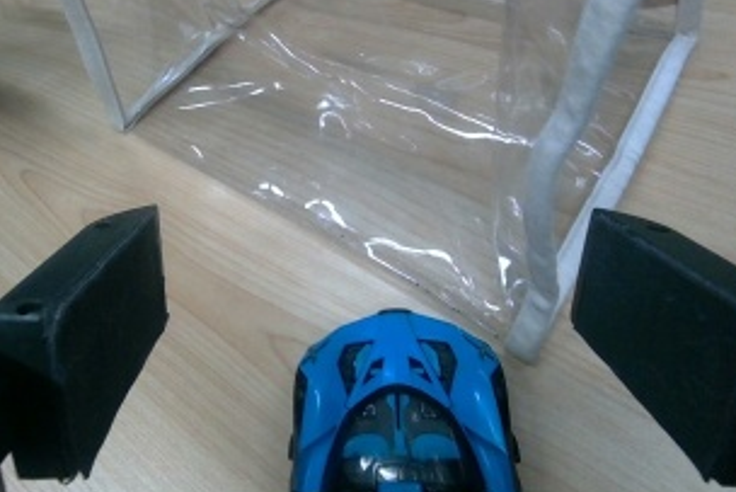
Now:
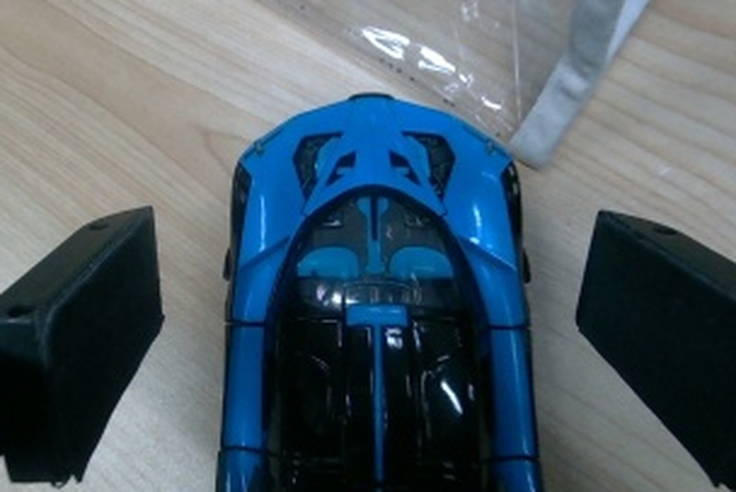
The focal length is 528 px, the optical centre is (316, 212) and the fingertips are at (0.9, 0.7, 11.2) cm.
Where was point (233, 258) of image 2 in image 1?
[295, 443]
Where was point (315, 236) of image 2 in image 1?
[356, 424]
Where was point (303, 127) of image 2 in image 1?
[345, 336]
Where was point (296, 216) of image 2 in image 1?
[341, 409]
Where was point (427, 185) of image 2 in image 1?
[437, 383]
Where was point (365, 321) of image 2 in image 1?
out of view
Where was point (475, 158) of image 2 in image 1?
[472, 362]
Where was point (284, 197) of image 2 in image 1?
[332, 394]
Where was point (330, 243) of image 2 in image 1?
[366, 430]
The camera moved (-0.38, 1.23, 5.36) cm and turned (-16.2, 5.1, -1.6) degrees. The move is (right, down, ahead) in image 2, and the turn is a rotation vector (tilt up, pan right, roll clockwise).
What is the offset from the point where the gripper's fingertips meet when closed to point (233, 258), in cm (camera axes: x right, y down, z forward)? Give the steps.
In image 1: (295, 443)
Lens distortion: small, but there's too little parallax to triangulate reliably
Estimated depth ≈ 11.8 cm
Right of the camera = (x − centre x) × depth ÷ focal length = (233 − 316) × 11.8 ÷ 528 = -1.9 cm
Down from the camera = (y − centre y) × depth ÷ focal length = (258 − 212) × 11.8 ÷ 528 = 1.0 cm
Offset = (right, down, depth) − fingertips = (-1.9, 1.0, 11.8) − (0.9, 0.7, 11.2) = (-2.8, 0.3, 0.6) cm
Between the fingers? maybe
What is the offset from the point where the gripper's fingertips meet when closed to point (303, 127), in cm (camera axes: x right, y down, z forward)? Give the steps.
In image 1: (345, 336)
Lens distortion: small
Without the rotation = (345, 336) rotated by (16.2, -5.1, 1.6) degrees = (296, 184)
Disparity in y = 184 − 127 = 57 px
Pixels from centre = 184 − 212 = -28 px
Depth = (focal length × move down − pixels from centre × move ahead) ÷ disparity = (528 × 1.23 − (-28) × 5.36) ÷ 57 = (649.44 − (-150.08)) ÷ 57 = 799.52 ÷ 57 = 14.0 cm
Right of the camera = (x − centre x) × depth ÷ focal length = (303 − 316) × 14.0 ÷ 528 = -0.3 cm
Down from the camera = (y − centre y) × depth ÷ focal length = (127 − 212) × 14.0 ÷ 528 = -2.3 cm
Offset = (right, down, depth) − fingertips = (-0.3, -2.3, 14.0) − (0.9, 0.7, 11.2) = (-1.2, -3.0, 2.8) cm
Between the fingers? no
